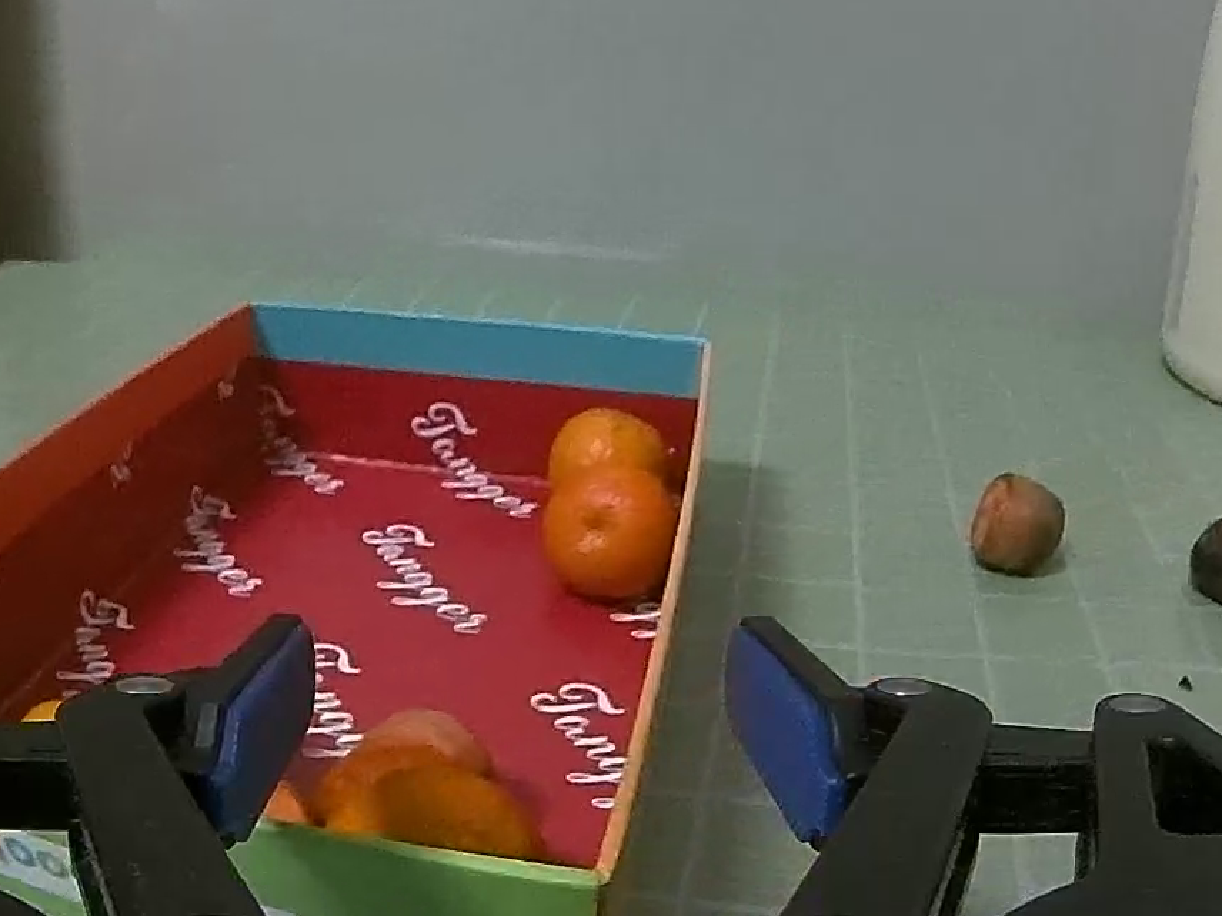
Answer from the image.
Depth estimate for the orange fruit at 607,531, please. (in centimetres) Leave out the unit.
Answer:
28.9
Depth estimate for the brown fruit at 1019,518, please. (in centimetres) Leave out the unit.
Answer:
30.1
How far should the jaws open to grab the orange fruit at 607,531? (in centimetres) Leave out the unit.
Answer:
3.7
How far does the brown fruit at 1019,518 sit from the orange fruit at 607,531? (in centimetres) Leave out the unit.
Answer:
13.0
